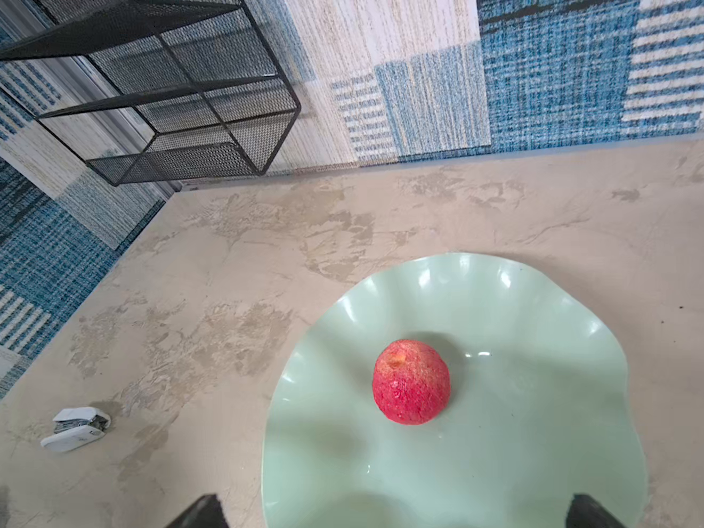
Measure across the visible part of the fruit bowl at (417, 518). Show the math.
Physical size ≈ 21.6 cm
Opposite edges: (264, 446), (640, 446)
Size in the image = 640 - 264 = 376 px
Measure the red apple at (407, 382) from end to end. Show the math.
Physical size ≈ 5.5 cm
Opposite edges: (372, 382), (450, 382)
Size in the image = 450 - 372 = 78 px
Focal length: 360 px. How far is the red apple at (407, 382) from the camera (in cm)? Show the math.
Distance = focal length * physical size / size in the image = 360 * 5.5 / 78 = 25.4 cm
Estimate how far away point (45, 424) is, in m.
0.43
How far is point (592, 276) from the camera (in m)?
0.30
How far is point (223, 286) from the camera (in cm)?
46.8
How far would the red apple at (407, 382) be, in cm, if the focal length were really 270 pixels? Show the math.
Distance = focal length * physical size / size in the image = 270 * 5.5 / 78 = 19.0 cm
